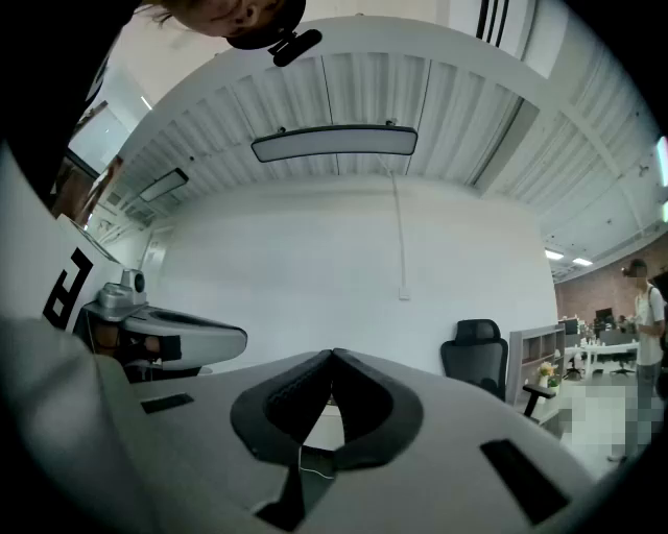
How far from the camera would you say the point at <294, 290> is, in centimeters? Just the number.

120.6

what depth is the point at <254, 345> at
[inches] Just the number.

42.1

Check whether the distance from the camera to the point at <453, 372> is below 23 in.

No

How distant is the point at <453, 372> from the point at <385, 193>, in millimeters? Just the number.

1657

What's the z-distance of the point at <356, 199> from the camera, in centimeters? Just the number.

149.5

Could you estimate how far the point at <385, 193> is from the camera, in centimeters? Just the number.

149.3

